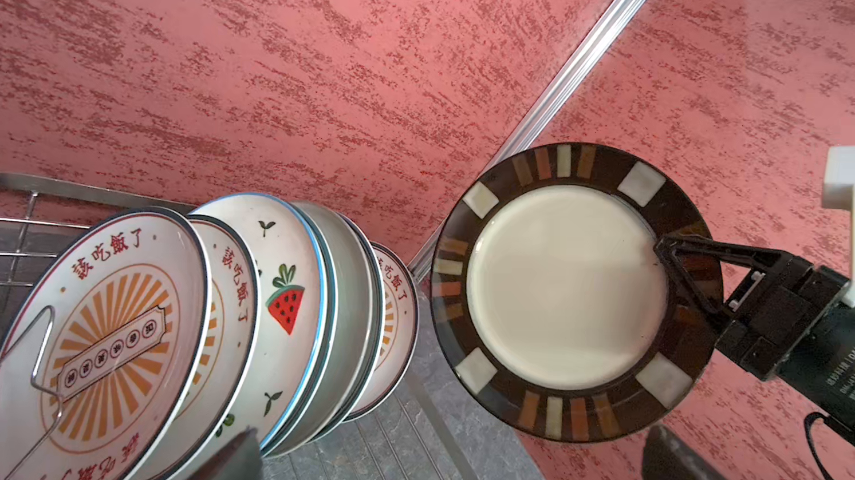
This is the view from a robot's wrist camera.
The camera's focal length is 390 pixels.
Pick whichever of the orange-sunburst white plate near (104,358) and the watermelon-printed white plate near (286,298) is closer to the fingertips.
The watermelon-printed white plate is closer.
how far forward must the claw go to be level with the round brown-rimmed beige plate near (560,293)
Still 20.0 centimeters.
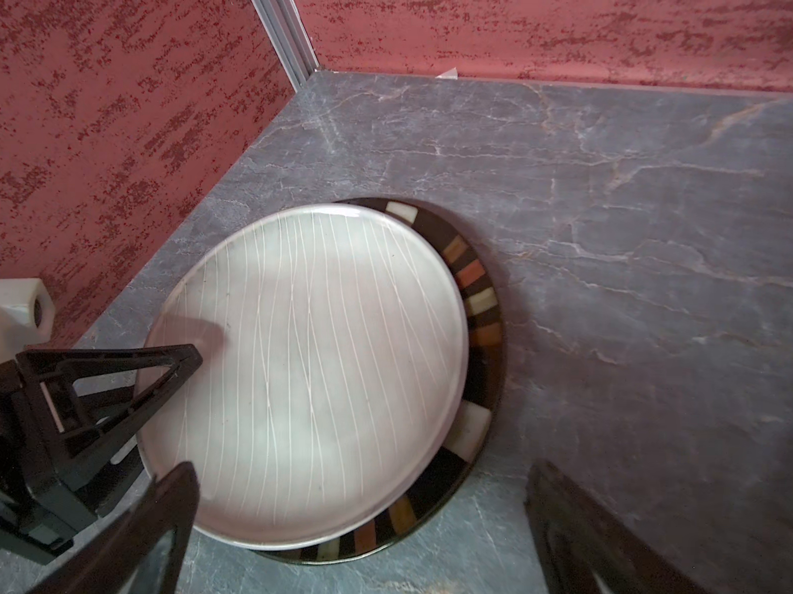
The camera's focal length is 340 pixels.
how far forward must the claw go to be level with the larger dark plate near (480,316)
Still 10.6 centimeters.
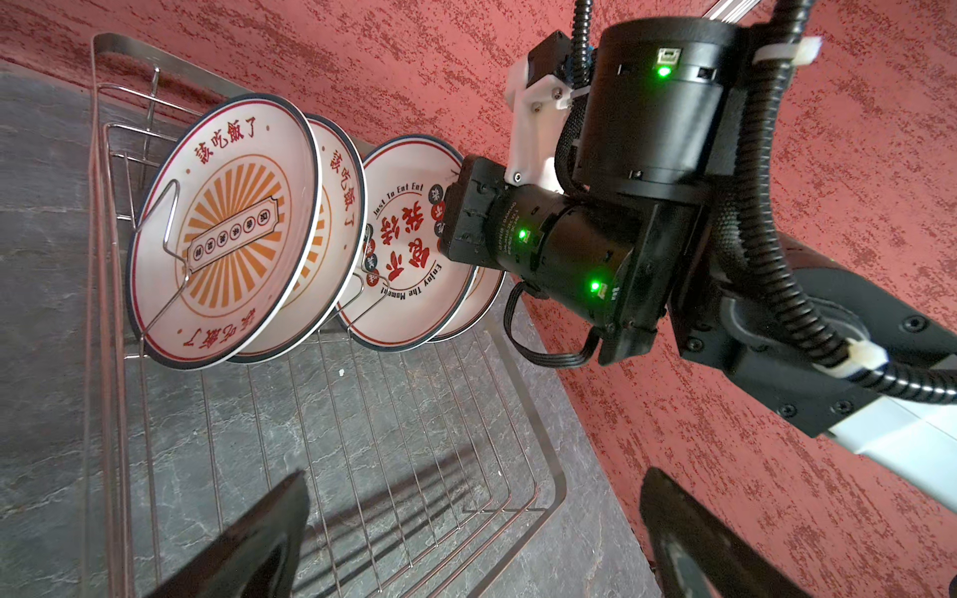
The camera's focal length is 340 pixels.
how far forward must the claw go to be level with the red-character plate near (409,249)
Still 25.7 centimeters.
